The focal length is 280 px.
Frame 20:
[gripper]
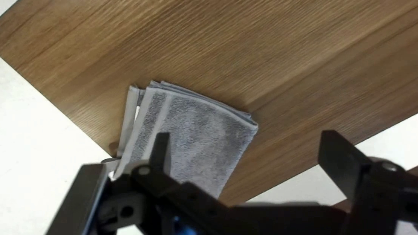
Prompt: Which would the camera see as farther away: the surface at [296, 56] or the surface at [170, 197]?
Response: The surface at [296, 56]

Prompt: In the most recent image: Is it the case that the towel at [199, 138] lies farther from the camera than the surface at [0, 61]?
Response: No

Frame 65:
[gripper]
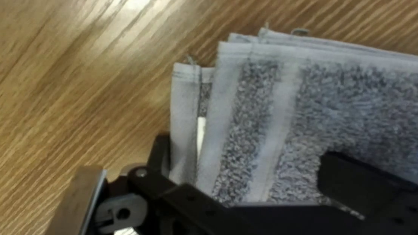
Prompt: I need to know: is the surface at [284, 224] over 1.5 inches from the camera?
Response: Yes

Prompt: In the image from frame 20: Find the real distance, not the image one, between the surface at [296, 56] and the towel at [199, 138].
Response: Around 6.7 inches

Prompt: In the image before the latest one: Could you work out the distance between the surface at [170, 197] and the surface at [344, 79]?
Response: Around 14.3 inches

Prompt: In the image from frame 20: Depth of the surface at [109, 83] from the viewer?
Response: Around 14.4 inches

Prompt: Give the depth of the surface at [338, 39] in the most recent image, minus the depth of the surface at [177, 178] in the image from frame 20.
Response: -11.5 inches

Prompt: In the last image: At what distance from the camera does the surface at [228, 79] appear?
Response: Around 5.4 inches

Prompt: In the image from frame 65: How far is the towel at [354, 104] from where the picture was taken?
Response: Around 5.3 inches

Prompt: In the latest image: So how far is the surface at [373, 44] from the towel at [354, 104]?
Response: Around 1.1 inches

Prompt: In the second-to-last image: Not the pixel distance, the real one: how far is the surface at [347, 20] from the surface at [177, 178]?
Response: Around 12.4 inches

